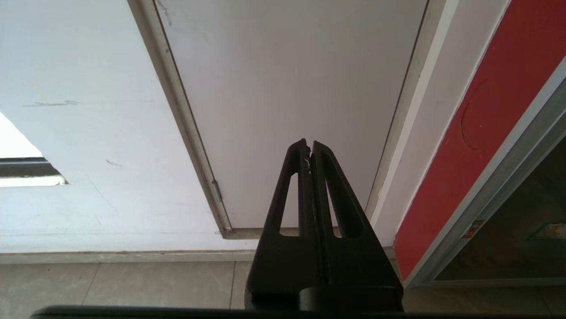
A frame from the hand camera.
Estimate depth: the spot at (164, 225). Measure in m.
It's roughly 1.032m from the lens.
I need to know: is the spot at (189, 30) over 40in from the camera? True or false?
false
